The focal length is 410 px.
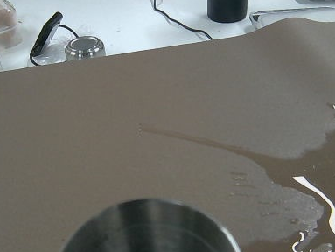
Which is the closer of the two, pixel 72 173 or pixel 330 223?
pixel 330 223

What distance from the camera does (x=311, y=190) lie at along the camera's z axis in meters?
0.270

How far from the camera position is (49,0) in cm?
87.7

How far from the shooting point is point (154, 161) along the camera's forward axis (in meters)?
0.299

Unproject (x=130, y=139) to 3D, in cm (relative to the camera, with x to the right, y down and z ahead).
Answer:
(-2.9, 1.1, 32.1)

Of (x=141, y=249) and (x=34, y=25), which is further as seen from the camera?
(x=34, y=25)

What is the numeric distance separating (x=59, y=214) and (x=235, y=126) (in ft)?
0.499

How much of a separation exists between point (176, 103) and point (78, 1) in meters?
0.592

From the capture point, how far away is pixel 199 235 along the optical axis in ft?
0.372

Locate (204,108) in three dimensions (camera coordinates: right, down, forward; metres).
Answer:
(0.031, -0.015, 0.349)

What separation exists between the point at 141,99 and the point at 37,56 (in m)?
0.351

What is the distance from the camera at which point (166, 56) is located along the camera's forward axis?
427mm

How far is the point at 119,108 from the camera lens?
356mm

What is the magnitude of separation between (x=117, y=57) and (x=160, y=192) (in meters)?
0.200

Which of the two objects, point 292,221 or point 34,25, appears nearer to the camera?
point 292,221

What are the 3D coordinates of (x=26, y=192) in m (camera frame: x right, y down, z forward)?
(-0.099, 0.047, 0.279)

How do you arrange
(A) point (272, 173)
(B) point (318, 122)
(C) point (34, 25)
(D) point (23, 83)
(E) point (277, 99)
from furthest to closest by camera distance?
(C) point (34, 25) > (D) point (23, 83) > (E) point (277, 99) > (B) point (318, 122) > (A) point (272, 173)

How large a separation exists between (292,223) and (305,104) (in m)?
0.129

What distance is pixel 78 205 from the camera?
26.8cm

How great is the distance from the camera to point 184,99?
0.360 metres

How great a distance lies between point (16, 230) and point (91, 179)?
0.061m

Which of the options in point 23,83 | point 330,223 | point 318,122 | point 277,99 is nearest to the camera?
point 330,223

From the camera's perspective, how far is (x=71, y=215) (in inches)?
10.28
